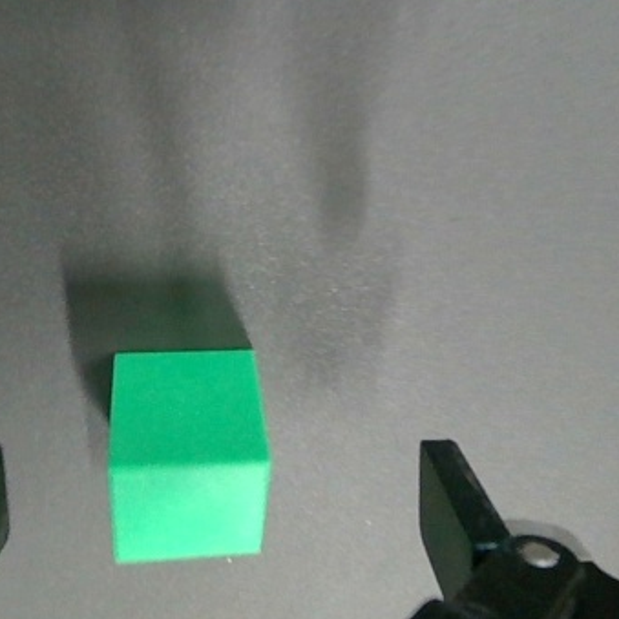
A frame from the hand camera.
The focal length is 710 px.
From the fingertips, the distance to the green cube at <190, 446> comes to 0.018 m.
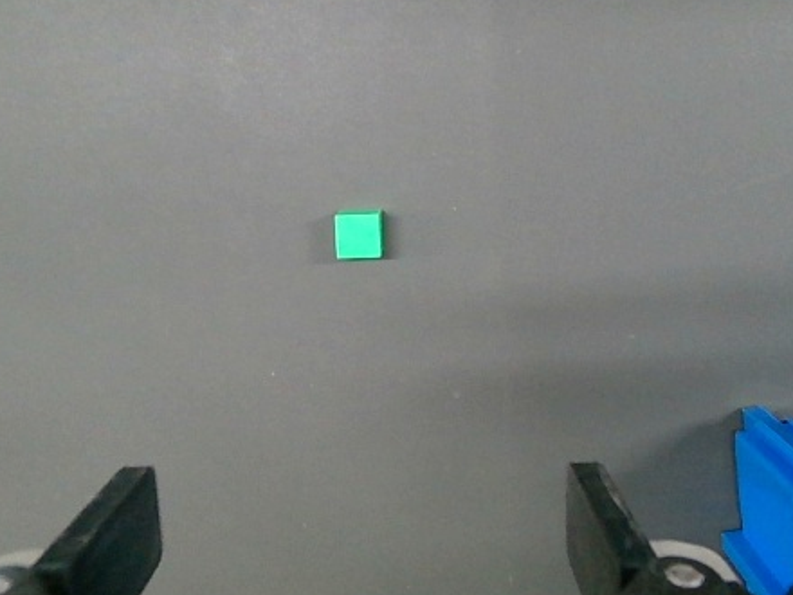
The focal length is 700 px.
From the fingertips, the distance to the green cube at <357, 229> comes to 0.397 m.
